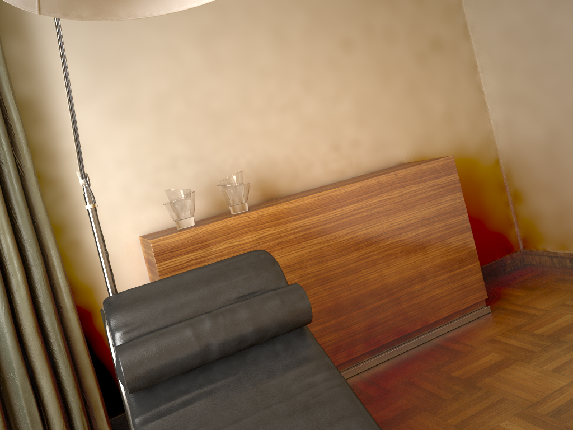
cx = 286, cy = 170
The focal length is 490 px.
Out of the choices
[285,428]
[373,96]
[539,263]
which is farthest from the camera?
[539,263]

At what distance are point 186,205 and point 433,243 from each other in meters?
1.32

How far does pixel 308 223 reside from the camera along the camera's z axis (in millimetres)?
2349

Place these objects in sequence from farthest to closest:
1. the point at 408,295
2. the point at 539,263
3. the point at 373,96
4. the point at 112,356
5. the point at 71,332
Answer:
1. the point at 539,263
2. the point at 373,96
3. the point at 408,295
4. the point at 71,332
5. the point at 112,356

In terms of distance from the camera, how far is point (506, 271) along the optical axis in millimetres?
3371

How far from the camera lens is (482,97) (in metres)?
3.42

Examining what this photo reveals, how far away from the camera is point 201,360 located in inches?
53.4

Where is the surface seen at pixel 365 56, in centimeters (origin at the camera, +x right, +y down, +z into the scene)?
(49, -71, 308)

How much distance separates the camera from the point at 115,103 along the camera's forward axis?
8.13ft

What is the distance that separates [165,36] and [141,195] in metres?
0.84

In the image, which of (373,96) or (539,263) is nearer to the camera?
(373,96)

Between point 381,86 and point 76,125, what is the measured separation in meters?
1.99

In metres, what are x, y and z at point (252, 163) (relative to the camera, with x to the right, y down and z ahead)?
(-0.19, -0.04, 2.73)

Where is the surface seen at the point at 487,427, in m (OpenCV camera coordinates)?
(0.71, 0.90, 1.74)

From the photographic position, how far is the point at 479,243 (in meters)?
3.31

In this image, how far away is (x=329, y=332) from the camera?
2344 millimetres

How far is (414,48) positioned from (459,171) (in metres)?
0.87

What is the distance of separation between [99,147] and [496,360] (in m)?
2.10

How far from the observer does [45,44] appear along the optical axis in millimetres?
2374

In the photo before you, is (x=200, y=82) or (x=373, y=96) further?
(x=373, y=96)

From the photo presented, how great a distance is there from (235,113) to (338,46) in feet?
2.61

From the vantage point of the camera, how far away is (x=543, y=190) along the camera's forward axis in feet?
10.5
